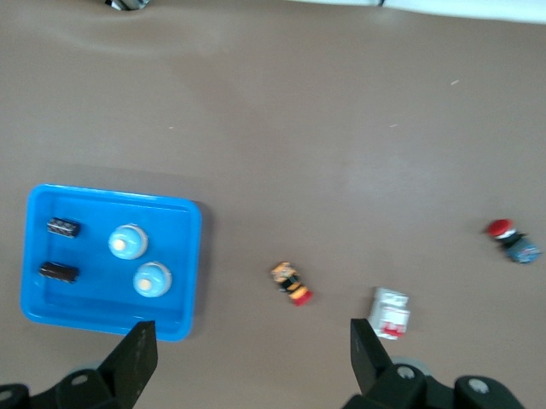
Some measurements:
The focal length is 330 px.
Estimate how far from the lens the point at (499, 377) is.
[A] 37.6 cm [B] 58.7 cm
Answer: B
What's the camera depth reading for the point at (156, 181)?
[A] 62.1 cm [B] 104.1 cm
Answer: A
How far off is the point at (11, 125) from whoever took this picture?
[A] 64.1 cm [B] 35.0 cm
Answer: A
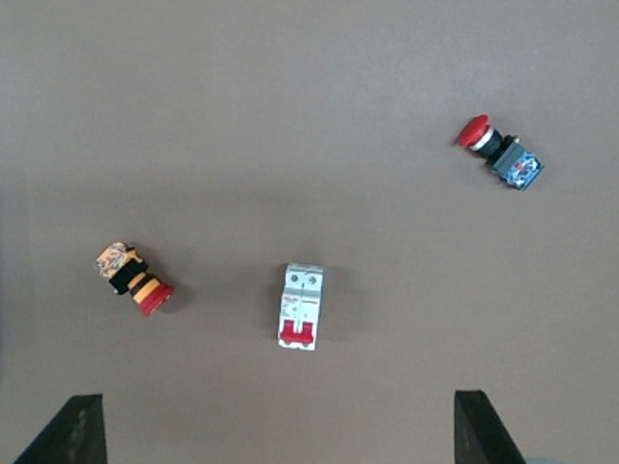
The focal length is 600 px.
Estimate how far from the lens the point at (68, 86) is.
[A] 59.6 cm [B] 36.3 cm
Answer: A
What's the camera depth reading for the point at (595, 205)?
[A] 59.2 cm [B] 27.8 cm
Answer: A
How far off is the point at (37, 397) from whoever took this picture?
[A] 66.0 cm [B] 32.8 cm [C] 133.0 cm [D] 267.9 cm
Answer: A
